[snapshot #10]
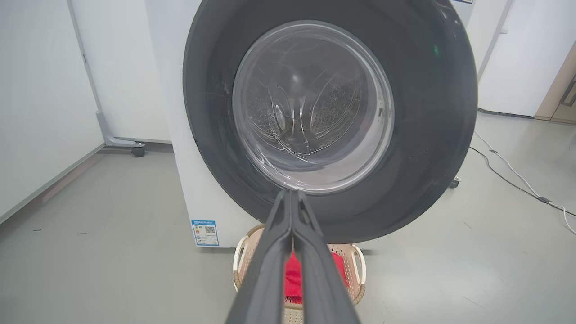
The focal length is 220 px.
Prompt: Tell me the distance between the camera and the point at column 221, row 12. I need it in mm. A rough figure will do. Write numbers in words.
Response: Three hundred eighteen millimetres

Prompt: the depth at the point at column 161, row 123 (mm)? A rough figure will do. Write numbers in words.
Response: One thousand twenty-four millimetres

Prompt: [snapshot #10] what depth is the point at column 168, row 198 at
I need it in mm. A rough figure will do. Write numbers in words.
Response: Seven hundred sixty-five millimetres

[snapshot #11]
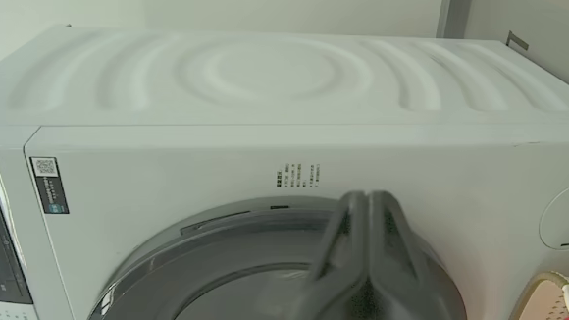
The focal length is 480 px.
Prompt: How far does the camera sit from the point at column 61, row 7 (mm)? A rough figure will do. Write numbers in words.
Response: Eight hundred seventy millimetres

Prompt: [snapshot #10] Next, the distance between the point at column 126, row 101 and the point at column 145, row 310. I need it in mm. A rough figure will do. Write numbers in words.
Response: Eight hundred sixty-eight millimetres

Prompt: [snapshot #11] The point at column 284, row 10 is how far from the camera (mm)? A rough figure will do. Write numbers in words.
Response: Eight hundred ninety-one millimetres

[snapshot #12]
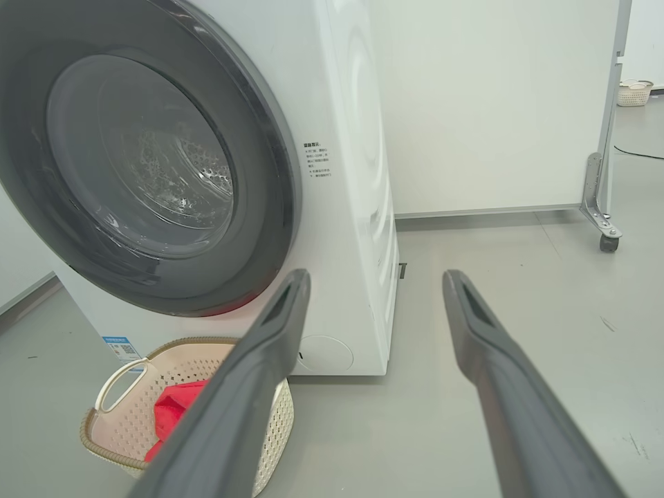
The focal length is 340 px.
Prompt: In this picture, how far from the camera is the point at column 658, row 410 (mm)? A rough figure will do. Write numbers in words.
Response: Four hundred seventy-three millimetres

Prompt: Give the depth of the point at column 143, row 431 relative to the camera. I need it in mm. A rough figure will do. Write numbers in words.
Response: Six hundred three millimetres

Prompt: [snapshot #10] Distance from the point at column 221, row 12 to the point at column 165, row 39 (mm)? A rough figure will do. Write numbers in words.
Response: Ninety-eight millimetres

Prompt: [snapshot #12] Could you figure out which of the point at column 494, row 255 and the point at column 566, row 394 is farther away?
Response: The point at column 494, row 255

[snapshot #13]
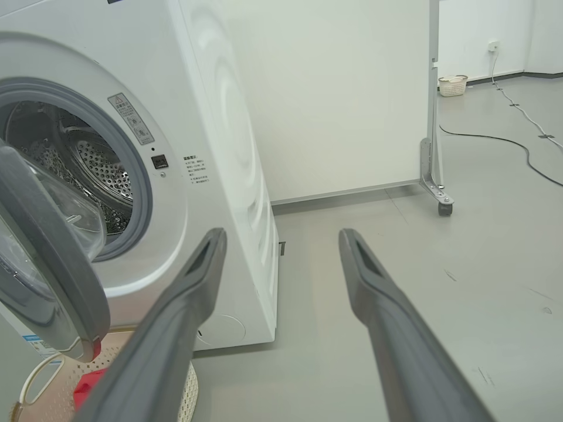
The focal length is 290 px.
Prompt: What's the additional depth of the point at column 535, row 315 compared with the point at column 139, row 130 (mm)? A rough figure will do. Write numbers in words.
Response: One hundred seventy-nine millimetres

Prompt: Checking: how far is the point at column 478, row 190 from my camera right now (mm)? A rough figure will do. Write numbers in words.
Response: One thousand sixty millimetres

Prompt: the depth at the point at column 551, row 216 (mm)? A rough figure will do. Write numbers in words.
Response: Eight hundred sixty millimetres

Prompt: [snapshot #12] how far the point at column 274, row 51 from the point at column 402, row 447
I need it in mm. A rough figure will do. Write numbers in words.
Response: Five hundred seventy-five millimetres

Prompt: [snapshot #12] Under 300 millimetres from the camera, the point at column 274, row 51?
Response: No

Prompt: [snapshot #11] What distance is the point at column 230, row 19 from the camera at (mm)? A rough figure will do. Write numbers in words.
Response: Nine hundred three millimetres

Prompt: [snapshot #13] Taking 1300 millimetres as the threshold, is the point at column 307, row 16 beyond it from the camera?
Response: No

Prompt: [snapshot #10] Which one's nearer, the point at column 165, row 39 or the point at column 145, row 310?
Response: The point at column 165, row 39

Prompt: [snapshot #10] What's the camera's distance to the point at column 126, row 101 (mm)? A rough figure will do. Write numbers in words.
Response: Nine hundred sixty-six millimetres

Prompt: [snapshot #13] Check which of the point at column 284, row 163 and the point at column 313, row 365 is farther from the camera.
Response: The point at column 284, row 163

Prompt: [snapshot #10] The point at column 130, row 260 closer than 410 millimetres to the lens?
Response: No

